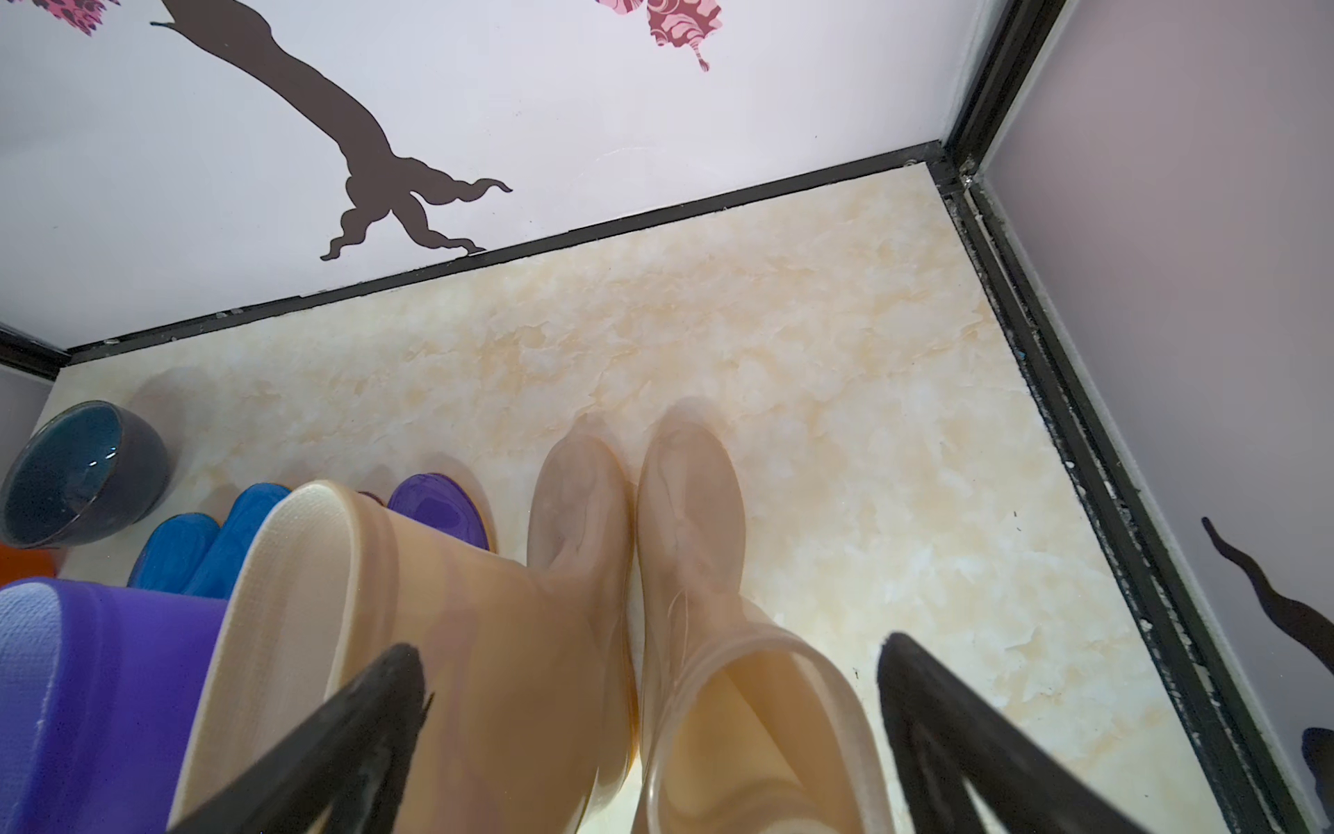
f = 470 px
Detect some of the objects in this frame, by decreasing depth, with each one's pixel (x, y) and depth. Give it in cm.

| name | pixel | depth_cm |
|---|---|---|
| blue shoe | [171, 555] | 42.5 |
| purple rubber boot | [435, 501] | 40.4 |
| blue shoe | [216, 575] | 38.7 |

